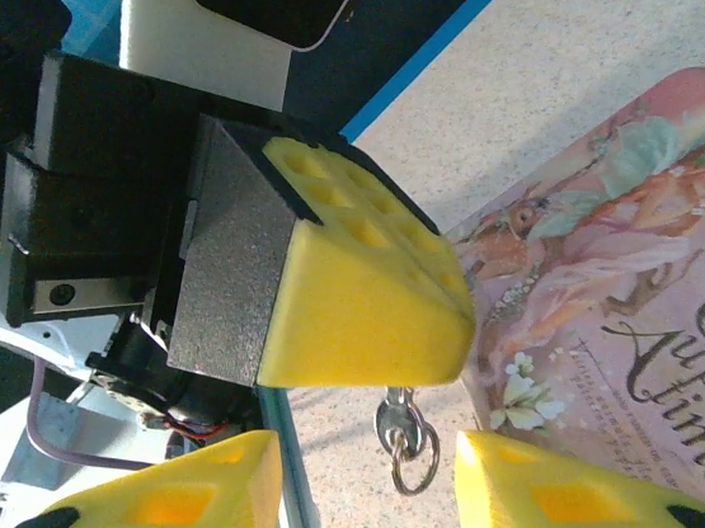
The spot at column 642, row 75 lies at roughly 0.382 m from the camera.
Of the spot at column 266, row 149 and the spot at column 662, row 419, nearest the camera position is the spot at column 266, row 149.
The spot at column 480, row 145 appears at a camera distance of 0.473 m.
